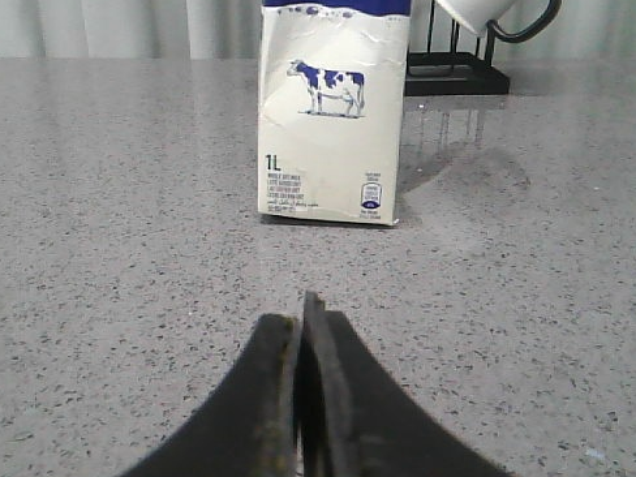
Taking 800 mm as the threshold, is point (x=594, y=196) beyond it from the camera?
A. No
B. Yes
A. No
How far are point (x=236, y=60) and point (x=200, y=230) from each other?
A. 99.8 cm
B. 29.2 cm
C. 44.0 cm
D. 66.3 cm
C. 44.0 cm
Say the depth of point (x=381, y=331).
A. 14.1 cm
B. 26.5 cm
B. 26.5 cm
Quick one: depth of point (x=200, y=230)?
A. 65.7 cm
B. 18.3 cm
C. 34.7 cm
C. 34.7 cm
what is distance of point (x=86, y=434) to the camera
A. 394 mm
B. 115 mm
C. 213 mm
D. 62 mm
C. 213 mm
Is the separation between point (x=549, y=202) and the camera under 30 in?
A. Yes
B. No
A. Yes
